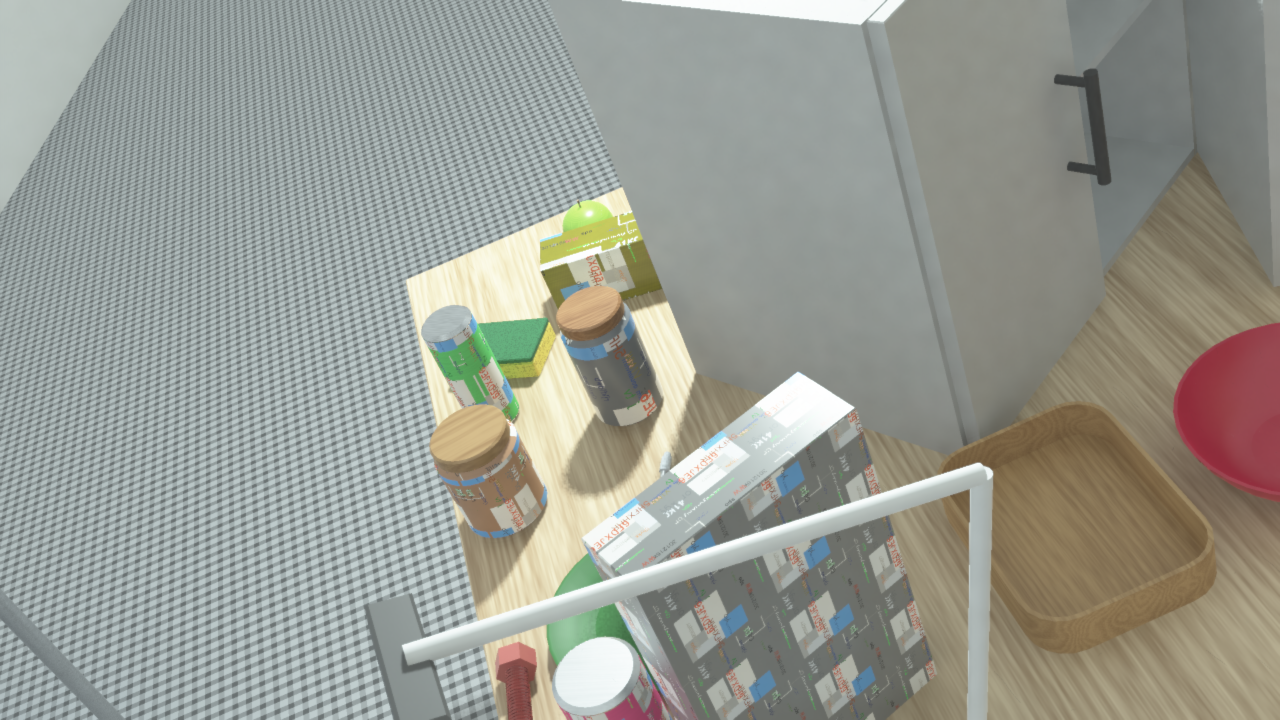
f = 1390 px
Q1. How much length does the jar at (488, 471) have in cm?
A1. 12.2

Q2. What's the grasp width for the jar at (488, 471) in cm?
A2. 7.7

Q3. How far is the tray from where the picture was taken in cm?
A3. 108.5

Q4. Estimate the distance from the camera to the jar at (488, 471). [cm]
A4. 123.1

